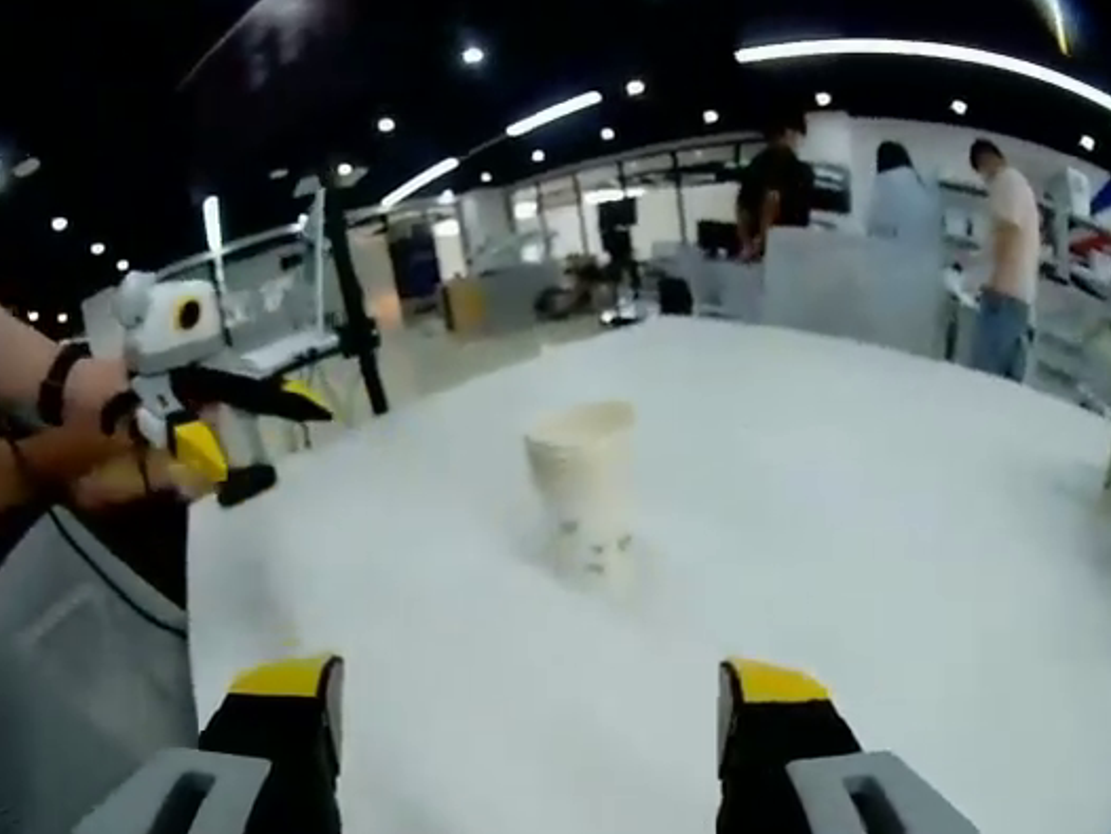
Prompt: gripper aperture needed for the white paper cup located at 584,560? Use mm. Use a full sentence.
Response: In reality, the white paper cup located at 584,560 is 58 mm wide.

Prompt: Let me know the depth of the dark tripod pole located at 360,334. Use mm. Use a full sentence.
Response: The dark tripod pole located at 360,334 has a depth from the camera of 789 mm.

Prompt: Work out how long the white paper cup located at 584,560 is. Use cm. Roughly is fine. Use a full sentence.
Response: The overall length of the white paper cup located at 584,560 works out to 12 cm.

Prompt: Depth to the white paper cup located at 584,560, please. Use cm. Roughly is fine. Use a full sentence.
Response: The white paper cup located at 584,560 has a depth from the camera of 30 cm.

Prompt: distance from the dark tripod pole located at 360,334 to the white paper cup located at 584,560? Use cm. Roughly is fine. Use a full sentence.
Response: The dark tripod pole located at 360,334 and the white paper cup located at 584,560 are 68 cm apart.

